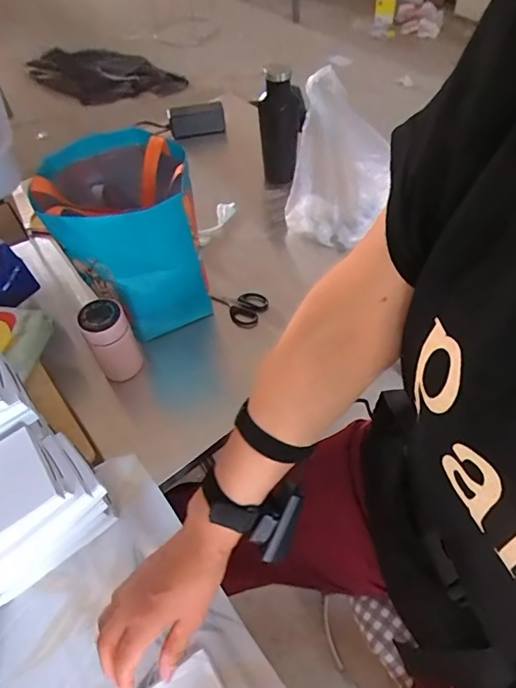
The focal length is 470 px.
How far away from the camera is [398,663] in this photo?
523mm

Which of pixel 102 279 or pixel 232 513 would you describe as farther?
pixel 102 279

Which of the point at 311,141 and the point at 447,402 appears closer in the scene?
the point at 447,402

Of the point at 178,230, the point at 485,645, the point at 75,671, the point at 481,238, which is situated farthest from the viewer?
the point at 178,230

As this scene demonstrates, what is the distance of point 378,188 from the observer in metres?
0.838

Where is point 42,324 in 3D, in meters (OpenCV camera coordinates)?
(-0.324, -0.029, 0.710)

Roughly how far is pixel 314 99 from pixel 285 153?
202mm

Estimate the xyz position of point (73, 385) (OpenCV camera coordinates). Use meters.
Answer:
(-0.308, 0.070, 0.789)

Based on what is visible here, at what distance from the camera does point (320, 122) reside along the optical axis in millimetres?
831

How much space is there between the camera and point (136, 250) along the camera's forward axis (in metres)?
0.639

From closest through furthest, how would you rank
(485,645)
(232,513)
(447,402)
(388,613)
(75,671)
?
(447,402) < (485,645) < (232,513) < (75,671) < (388,613)

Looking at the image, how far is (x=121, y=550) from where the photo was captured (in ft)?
1.786

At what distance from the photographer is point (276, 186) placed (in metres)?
1.063

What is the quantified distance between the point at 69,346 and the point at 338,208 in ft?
1.746

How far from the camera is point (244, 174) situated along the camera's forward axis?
1253 millimetres

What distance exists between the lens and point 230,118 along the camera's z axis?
3.924 ft

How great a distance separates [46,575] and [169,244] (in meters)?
0.430

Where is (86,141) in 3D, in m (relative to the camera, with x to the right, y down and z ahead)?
(-0.263, -0.310, 0.722)

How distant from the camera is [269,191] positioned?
101.4 centimetres

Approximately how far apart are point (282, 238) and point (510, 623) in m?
0.771

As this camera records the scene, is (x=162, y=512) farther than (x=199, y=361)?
No

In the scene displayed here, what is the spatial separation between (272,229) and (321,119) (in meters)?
0.236

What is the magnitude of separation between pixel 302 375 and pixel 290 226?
0.591 m
